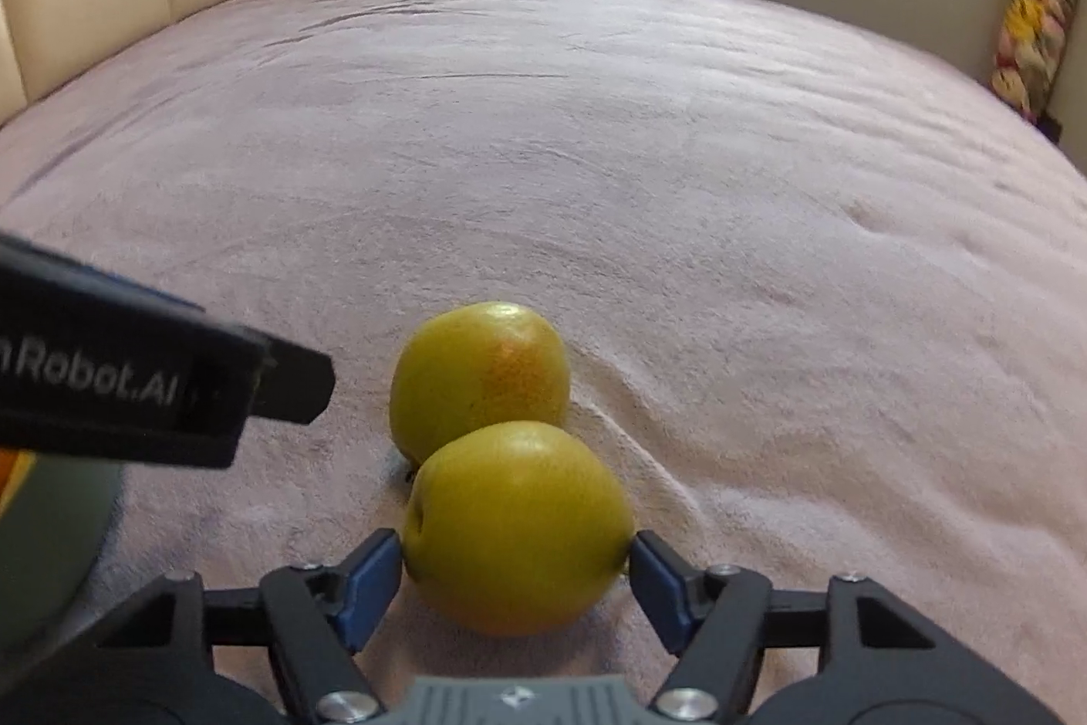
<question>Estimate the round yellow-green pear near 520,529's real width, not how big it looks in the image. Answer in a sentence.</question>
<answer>The physical width of the round yellow-green pear near 520,529 comes out to 0.052 m.</answer>
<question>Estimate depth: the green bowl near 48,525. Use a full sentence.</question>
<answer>The camera's distance to the green bowl near 48,525 comes out to 0.141 m.</answer>
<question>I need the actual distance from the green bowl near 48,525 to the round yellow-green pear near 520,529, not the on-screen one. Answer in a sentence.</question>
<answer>Measured in 3D, the distance from the green bowl near 48,525 to the round yellow-green pear near 520,529 is 0.158 m.</answer>
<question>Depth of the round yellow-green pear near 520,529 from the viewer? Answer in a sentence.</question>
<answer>Seen from the camera, the round yellow-green pear near 520,529 lies at a depth of 0.119 m.</answer>
